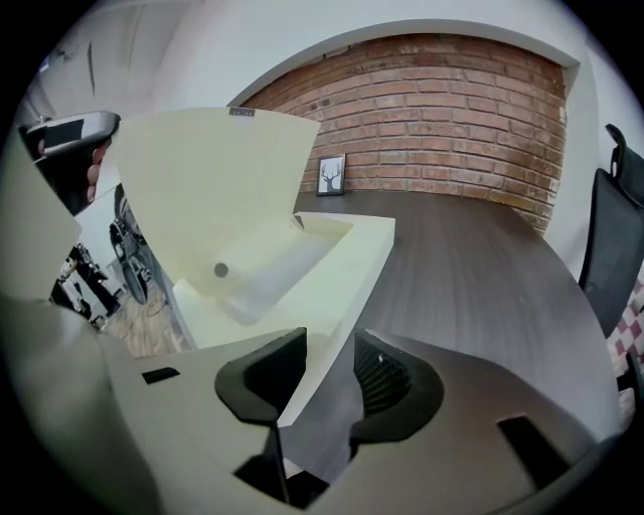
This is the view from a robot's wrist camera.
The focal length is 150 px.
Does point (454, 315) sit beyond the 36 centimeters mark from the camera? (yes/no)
no
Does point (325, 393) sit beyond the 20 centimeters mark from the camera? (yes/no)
no
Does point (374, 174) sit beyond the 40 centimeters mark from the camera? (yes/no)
yes
